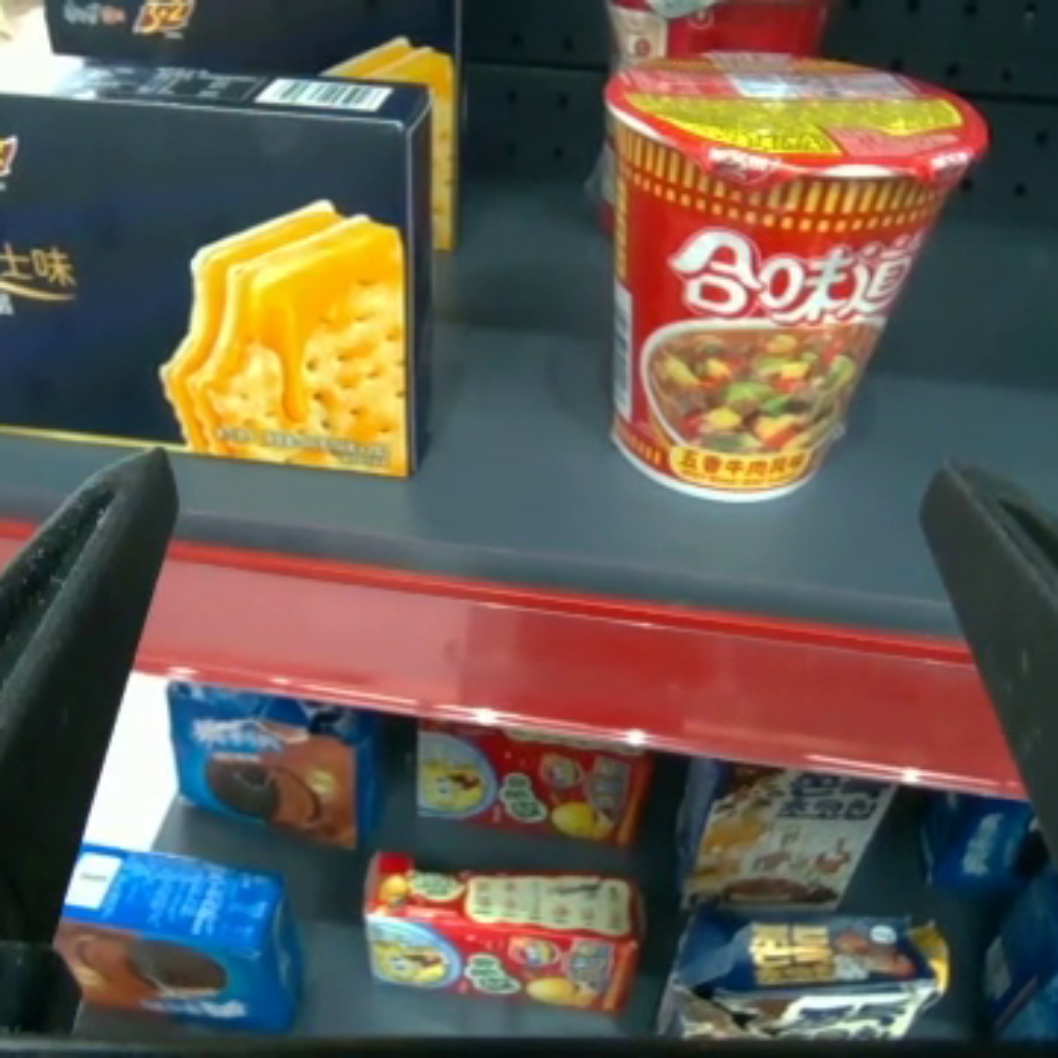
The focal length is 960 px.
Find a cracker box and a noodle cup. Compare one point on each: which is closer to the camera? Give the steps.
Cracker box: pixel (136, 230), depth: about 30.9 cm
Noodle cup: pixel (797, 160), depth: about 24.9 cm
Depths: 24.9 < 30.9
Answer: noodle cup
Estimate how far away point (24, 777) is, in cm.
8.5
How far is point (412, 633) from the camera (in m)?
0.323
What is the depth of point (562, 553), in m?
0.311
